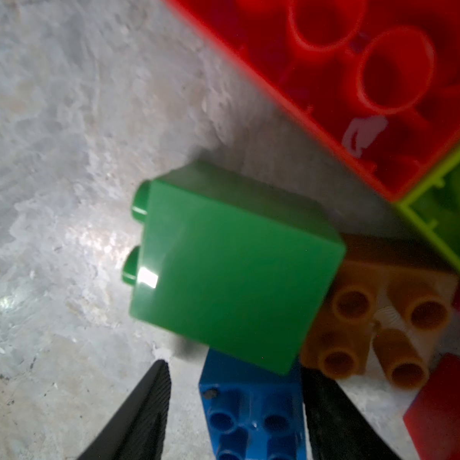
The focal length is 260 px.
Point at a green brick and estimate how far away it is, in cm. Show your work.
Location: (234, 271)
Edge pixels: (143, 229), (323, 297)
Size in the image = √((323 − 143)² + (297 − 229)²) = 192 px
Actual size ≈ 3.8 cm
Depth = focal length × actual size / size in the image = 260 × 3.8 / 192 = 5.1 cm
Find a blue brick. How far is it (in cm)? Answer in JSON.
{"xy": [249, 413], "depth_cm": 7.8}
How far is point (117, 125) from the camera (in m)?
0.079
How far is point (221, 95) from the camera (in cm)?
7.3
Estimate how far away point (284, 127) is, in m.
0.072
